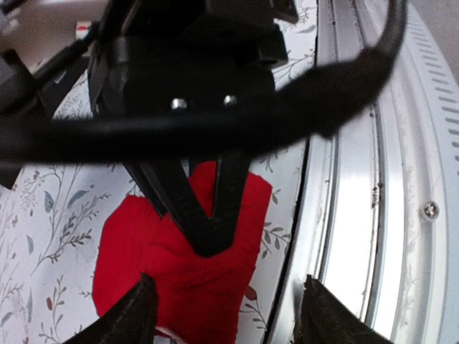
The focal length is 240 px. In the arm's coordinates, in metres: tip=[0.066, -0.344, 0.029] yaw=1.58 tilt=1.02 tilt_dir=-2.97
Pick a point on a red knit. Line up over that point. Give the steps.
Red knit: at (201, 290)
Spot straight below the gripper: (227, 292)
Gap right in the image ≈ -0.008 m
Gap up in the image ≈ 0.000 m
Image right, in the arm's axes = (cos(yaw), sin(yaw)) = (cos(1.58), sin(1.58)) = (-0.009, 1.000)
Image up, in the arm's axes = (-sin(yaw), cos(yaw)) = (-1.000, -0.009)
Move = gap right × image right + gap up × image up = -0.008 × (-0.009, 1.000) + 0.000 × (-1.000, -0.009) = (0.000, -0.008) m
New position = tip + move = (0.066, -0.344) + (0.000, -0.008) = (0.066, -0.352) m
Length of the move = √(0.000² + (-0.008)²) = 0.008 m
Lined up before moving (within 0.02 m)? 0.008 < 0.02, so yes
